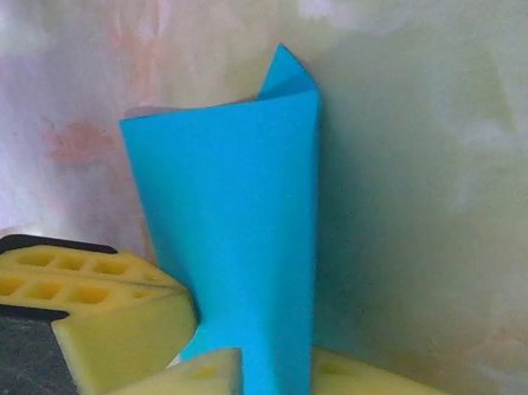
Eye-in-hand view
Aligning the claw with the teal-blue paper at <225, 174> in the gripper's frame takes 1 centimetre to the left and 3 centimetres up.
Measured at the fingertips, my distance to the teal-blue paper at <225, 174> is 4 centimetres.
